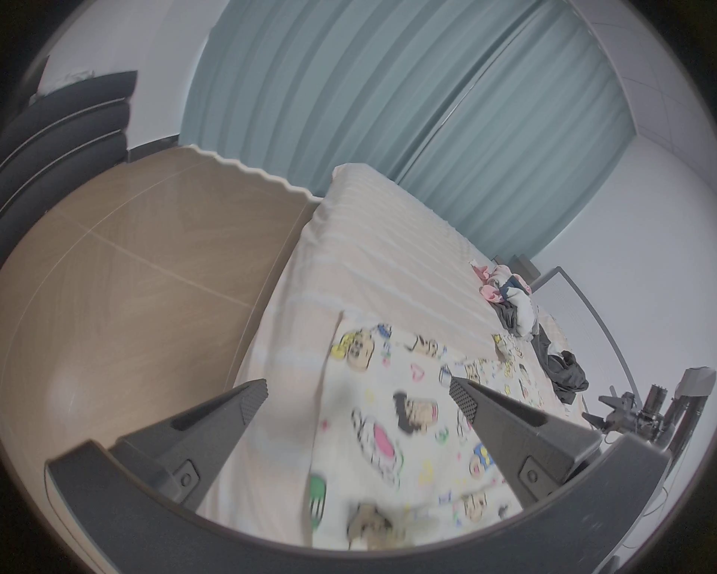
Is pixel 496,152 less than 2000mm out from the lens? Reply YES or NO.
YES
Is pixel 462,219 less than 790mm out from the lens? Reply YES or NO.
NO
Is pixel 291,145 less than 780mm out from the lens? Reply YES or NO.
NO
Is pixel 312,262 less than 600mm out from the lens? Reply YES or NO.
YES
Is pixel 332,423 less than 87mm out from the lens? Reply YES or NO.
NO
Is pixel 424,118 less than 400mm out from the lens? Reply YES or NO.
NO
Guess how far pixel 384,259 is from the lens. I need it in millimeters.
358mm
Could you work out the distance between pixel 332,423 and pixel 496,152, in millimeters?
1718mm
